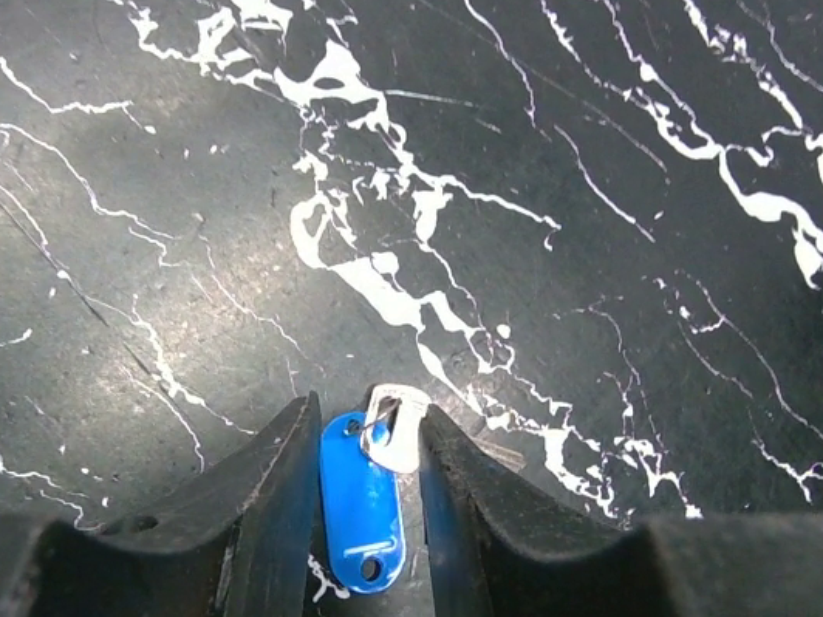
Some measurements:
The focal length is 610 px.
What distance separates the dangling blue key at (362, 515) from the camera? Round it. Say it as you would aloud.
Sixteen centimetres

Determine whether the dangling blue key at (362, 515) is narrower than 0.95 centimetres.
No

Give me a length estimate for the dangling blue key at (362, 515). Round it. Say it as you would aloud.
Five centimetres

